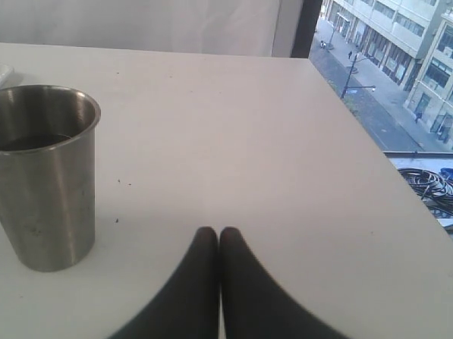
Q1. is the cup at (30, 133) on the gripper's right side
A1. No.

Q2. If the end effector travels 4 inches straight along where it's pointed, does it stop short of the cup at (30, 133)?
A2. Yes.

